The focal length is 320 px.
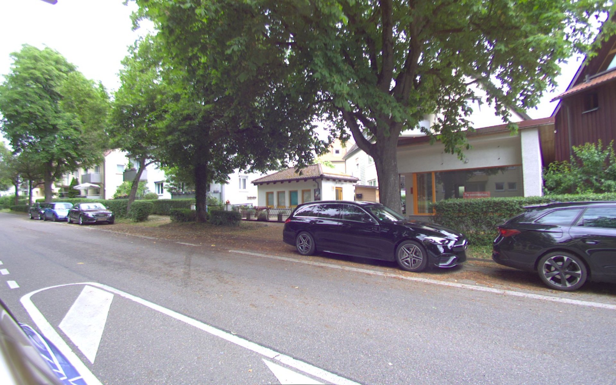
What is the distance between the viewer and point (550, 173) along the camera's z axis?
13.3 m

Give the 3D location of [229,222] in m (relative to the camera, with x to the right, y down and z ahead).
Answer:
(-3.57, 1.46, 15.53)

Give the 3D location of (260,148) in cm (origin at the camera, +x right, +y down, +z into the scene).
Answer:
(-240, -231, 1771)

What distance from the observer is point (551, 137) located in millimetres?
12421

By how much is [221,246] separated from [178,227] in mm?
7492

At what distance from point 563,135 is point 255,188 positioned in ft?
73.2

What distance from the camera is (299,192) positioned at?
72.6 ft

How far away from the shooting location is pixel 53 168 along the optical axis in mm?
35350

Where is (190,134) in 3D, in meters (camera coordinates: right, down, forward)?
(-4.86, -2.38, 13.82)

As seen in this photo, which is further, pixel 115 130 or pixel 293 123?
pixel 115 130

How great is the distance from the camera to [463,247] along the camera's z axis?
21.5 feet

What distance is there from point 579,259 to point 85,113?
19070 mm

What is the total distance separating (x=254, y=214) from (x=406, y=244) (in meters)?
15.4

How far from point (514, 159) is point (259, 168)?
11556 mm

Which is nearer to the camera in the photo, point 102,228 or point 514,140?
point 514,140

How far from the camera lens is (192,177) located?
16390 millimetres

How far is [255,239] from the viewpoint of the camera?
40.1 ft

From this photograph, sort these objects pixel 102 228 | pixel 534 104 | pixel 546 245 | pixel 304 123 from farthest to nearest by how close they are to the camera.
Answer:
1. pixel 102 228
2. pixel 304 123
3. pixel 534 104
4. pixel 546 245

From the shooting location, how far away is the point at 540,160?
11578 millimetres

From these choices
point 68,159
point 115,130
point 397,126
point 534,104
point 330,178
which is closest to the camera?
point 534,104

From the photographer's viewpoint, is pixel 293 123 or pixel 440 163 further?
pixel 440 163

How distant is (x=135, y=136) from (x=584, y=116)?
18924 mm

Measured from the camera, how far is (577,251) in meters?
5.24
